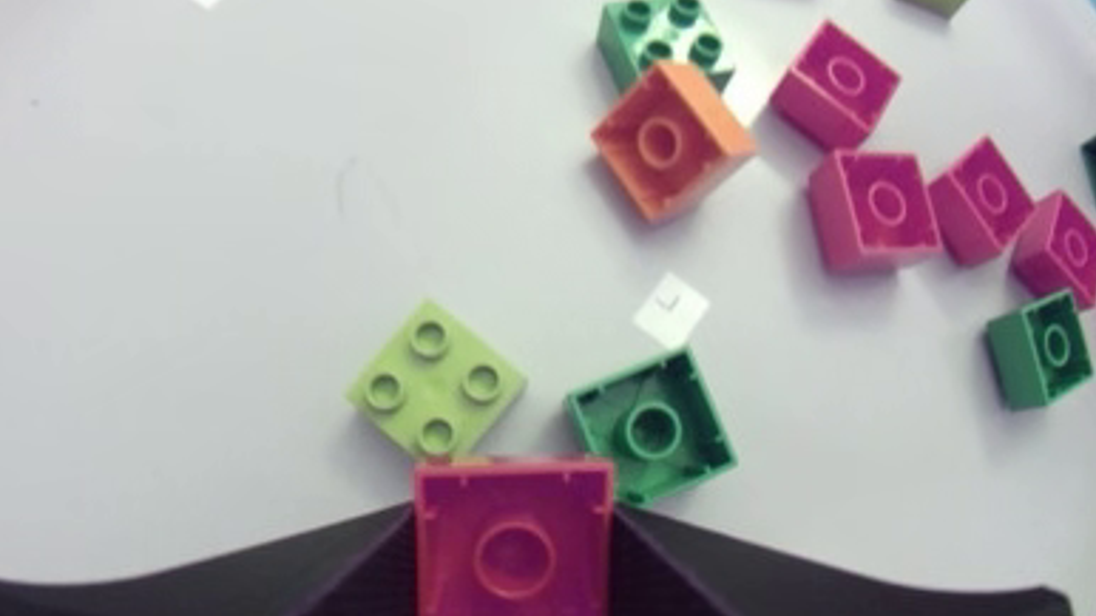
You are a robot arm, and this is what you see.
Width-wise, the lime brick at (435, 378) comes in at 3.2 cm.
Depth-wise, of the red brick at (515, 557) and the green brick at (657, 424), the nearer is the red brick.
